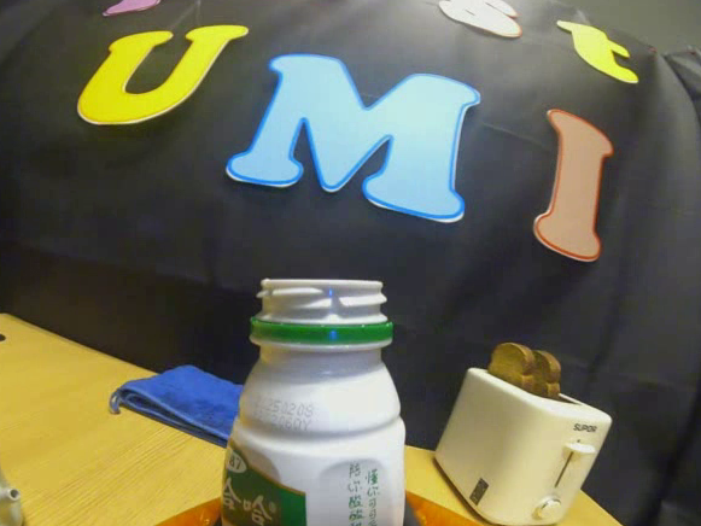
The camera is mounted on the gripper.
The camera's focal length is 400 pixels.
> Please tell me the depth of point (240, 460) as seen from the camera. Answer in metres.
0.082 metres
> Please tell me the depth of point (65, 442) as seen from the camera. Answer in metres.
0.261 metres
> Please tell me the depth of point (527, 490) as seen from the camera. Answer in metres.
0.289 metres
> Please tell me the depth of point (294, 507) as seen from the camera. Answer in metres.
0.072 metres
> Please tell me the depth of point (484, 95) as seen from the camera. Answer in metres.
0.596 metres
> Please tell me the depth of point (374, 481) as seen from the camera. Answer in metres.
0.079 metres
